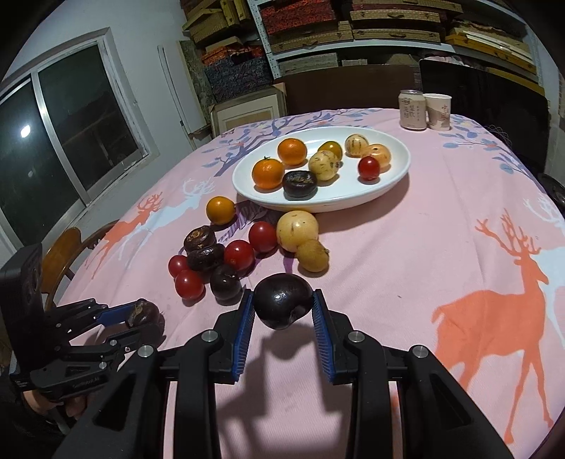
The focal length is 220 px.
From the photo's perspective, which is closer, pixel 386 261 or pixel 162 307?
pixel 386 261

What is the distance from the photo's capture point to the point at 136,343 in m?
0.14

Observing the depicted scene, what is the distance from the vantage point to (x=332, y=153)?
26.1 centimetres

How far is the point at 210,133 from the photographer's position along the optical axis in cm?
159.6

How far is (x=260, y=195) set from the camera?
29.1cm

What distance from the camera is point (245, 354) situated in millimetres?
82

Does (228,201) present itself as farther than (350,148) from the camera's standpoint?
No

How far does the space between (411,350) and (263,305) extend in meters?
0.07

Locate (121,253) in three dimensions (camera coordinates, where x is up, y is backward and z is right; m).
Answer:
(-0.023, -0.308, -0.291)

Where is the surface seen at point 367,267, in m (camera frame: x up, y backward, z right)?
(-0.023, -0.179, 0.072)

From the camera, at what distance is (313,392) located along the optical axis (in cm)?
11.7

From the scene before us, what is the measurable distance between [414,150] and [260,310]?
375 mm

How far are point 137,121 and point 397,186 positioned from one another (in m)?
1.59

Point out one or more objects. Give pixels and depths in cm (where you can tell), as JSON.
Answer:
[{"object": "white oval plate", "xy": [353, 201], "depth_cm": 20.4}, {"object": "paper cup", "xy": [438, 111], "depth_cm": 32.8}, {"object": "wooden chair", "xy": [65, 251]}, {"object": "can", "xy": [411, 109], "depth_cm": 35.0}, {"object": "smooth dark purple fruit", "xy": [283, 300], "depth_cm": 10.8}]

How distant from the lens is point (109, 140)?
0.98 m

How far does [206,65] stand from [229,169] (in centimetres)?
163.7

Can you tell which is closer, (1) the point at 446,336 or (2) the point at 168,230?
(1) the point at 446,336

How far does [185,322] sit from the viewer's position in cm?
18.4
